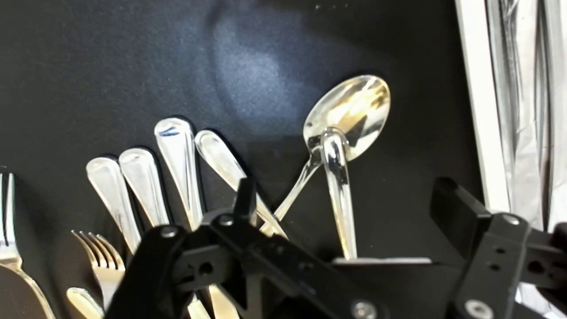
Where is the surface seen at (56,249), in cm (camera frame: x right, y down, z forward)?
(-16.7, 6.5, 23.7)

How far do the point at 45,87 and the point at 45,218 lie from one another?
3.68 inches

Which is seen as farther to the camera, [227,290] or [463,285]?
[227,290]

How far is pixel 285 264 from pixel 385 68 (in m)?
0.132

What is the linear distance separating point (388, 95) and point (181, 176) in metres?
0.134

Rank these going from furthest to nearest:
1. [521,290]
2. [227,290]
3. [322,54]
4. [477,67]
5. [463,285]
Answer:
[521,290] → [322,54] → [477,67] → [227,290] → [463,285]

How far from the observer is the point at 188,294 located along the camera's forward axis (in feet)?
0.369

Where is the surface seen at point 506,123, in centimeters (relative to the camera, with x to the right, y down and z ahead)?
(11.3, -1.9, 16.7)

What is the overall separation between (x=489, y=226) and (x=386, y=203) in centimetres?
9.2

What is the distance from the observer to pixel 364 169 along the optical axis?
198 mm

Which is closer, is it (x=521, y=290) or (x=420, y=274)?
(x=420, y=274)

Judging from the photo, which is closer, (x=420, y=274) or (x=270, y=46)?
(x=420, y=274)

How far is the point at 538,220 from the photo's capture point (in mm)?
185

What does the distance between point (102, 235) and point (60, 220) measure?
3.1 cm

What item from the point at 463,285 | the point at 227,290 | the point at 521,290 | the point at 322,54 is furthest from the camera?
the point at 521,290

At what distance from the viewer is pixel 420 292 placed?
84 millimetres

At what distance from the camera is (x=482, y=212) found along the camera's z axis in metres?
0.126

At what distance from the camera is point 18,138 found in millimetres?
209

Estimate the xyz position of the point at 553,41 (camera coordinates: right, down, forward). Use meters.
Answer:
(0.128, -0.057, 0.156)

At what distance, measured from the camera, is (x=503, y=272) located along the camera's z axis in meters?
0.082

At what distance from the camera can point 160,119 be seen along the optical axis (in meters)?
0.198

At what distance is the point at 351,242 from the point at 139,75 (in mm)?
166

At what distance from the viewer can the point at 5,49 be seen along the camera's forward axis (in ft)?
0.628
